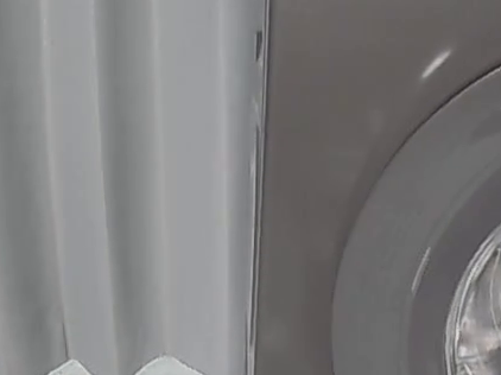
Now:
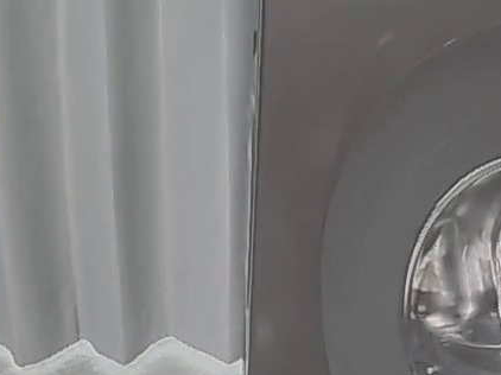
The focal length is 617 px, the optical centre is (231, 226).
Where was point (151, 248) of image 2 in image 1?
[144, 267]
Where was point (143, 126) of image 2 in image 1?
[134, 135]
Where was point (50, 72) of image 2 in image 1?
[33, 77]
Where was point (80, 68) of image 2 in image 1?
[65, 72]
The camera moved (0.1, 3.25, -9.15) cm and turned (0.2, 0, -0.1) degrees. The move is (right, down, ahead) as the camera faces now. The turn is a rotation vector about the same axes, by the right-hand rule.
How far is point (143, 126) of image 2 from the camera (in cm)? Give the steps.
Same point in image 1: (134, 135)
Lens distortion: small
With the camera's turn undone = (134, 135) rotated by (-0.2, 0, 0.1) degrees = (134, 137)
Shift in y = 137 - 126 = 11 px
Pixels from centre = 137 - 226 = -89 px
Depth = (focal length * move down - pixels from centre * move ahead) / shift = (617 * 3.25 - (-89) * (-9.15)) / 11 = (2005.25 - 814.35) / 11 = 1190.9 / 11 = 108.3 cm
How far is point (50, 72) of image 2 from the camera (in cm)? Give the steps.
Same point in image 1: (33, 77)
Lens distortion: too large to triangulate
Estimated depth ≈ 107.6 cm
